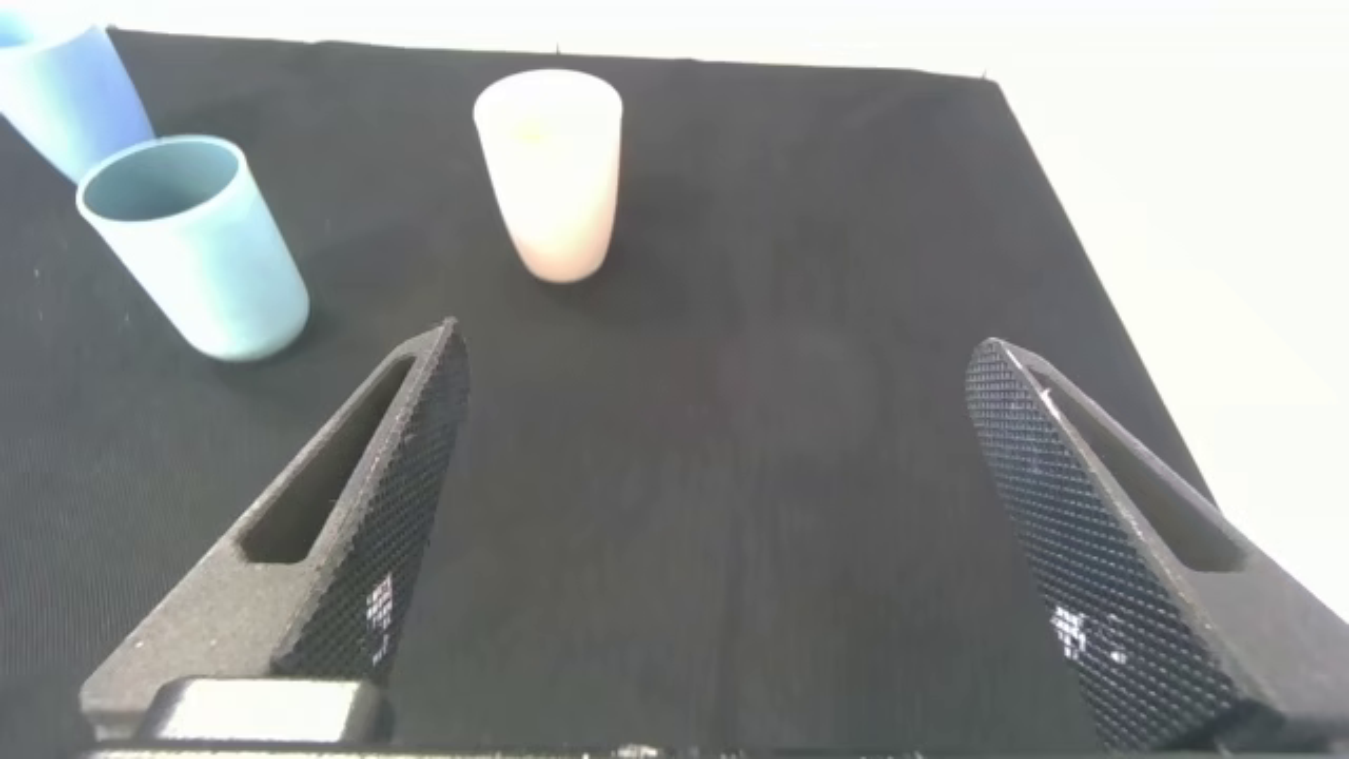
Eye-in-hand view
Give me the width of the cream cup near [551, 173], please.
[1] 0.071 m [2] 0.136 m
1
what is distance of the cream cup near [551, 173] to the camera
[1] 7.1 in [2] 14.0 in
2
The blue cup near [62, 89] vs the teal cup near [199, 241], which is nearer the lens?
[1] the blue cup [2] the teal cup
2
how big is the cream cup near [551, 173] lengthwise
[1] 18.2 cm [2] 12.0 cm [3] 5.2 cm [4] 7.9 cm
2
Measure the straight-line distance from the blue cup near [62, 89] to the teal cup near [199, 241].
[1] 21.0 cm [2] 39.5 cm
1
